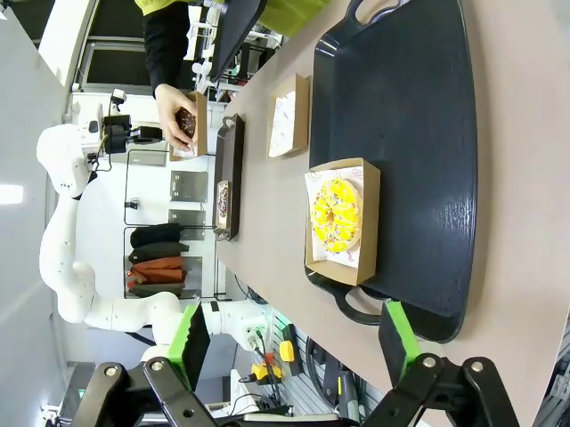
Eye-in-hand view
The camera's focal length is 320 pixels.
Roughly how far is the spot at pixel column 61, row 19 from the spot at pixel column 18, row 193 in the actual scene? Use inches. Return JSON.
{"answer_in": 103.8}
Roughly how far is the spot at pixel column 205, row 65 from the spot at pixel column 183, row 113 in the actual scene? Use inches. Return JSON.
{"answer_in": 110.6}
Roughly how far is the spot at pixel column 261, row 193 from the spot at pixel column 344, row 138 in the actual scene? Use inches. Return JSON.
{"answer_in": 14.3}
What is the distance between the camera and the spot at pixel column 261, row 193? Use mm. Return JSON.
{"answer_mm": 772}
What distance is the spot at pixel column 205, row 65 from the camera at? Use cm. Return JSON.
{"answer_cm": 301.1}
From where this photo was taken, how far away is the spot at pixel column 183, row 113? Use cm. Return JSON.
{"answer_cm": 64.5}
